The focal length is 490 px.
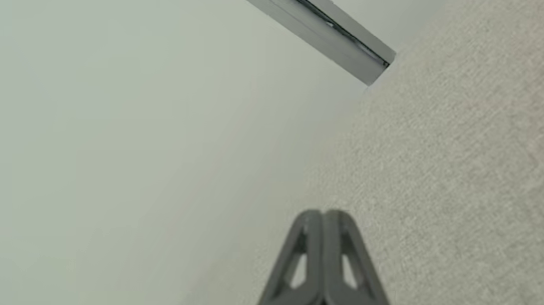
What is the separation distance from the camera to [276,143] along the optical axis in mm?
795

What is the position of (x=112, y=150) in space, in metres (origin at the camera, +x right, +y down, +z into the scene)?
(-0.256, -0.003, 0.831)

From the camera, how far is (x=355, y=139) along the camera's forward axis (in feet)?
1.236

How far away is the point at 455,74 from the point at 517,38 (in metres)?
0.045

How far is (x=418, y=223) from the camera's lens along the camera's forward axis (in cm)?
24.0

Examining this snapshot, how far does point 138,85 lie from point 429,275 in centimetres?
62.6

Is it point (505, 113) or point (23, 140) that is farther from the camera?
point (23, 140)

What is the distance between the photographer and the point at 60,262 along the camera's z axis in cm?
99.3

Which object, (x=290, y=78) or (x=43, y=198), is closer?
(x=290, y=78)

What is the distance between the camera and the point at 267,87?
74.5 centimetres

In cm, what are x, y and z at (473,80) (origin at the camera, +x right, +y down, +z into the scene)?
(11.4, -4.1, 27.0)

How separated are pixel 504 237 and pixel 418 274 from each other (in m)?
0.047

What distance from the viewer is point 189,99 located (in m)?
0.766

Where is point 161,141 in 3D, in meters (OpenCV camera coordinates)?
(-0.174, -0.017, 0.811)

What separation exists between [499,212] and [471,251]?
2.0cm

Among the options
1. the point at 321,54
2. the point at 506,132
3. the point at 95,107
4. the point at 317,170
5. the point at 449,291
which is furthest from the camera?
the point at 95,107

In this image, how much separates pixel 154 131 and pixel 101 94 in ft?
0.301

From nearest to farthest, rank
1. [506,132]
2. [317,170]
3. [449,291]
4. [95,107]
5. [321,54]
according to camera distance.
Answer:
[449,291] < [506,132] < [317,170] < [321,54] < [95,107]

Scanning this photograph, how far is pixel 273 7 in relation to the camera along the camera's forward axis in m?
0.683

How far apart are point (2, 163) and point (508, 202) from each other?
0.860 m

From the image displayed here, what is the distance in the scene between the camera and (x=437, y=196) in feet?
0.783

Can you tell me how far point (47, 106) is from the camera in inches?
31.20

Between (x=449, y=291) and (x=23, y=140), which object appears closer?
(x=449, y=291)
